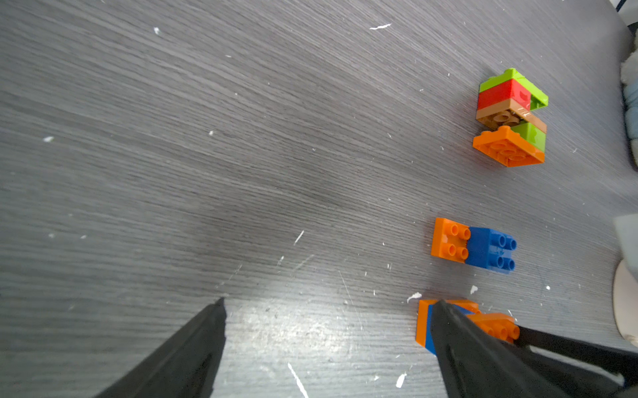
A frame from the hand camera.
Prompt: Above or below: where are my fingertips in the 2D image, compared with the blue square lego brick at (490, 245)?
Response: below

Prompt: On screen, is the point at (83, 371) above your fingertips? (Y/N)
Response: N

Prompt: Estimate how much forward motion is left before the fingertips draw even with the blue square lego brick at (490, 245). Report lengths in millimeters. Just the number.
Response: 84

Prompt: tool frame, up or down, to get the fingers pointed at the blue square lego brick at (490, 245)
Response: down

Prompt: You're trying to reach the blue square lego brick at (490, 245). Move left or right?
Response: right

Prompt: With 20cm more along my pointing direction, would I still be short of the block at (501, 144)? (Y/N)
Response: N

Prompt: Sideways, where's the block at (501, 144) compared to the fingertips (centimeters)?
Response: right by 17.2

